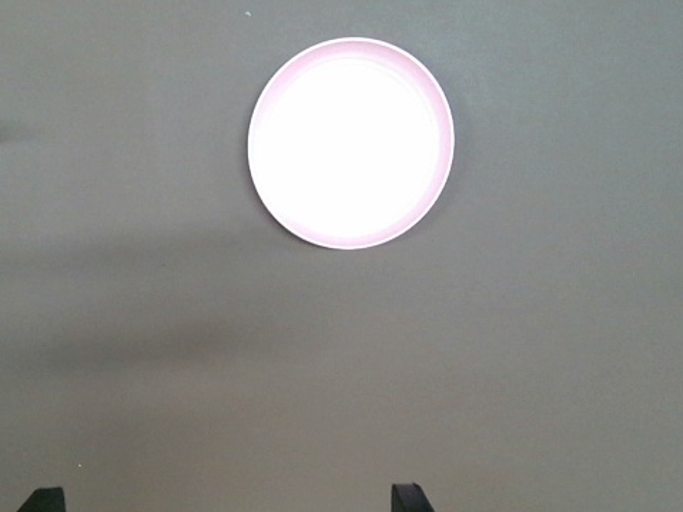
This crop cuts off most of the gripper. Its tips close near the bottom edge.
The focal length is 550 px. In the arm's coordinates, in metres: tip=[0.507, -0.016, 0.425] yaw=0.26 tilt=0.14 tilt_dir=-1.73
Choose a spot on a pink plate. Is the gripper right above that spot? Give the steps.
Pink plate: at (348, 143)
Where the gripper would land: (273, 253)
Gap right in the image ≈ 0.074 m
Gap up in the image ≈ 0.110 m
Image right, in the arm's axes = (cos(yaw), sin(yaw)) = (cos(0.26), sin(0.26)) = (0.966, 0.257)
Image up, in the arm's axes = (-sin(yaw), cos(yaw)) = (-0.257, 0.966)
Move = gap right × image right + gap up × image up = 0.074 × (0.966, 0.257) + 0.110 × (-0.257, 0.966) = (0.043, 0.125) m
Target = tip + move = (0.507, -0.016) + (0.043, 0.125) = (0.550, 0.109) m
Length of the move = √(0.043² + 0.125²) = 0.132 m
Lined up (within 0.02 m)? 0.132 ≥ 0.02, so no
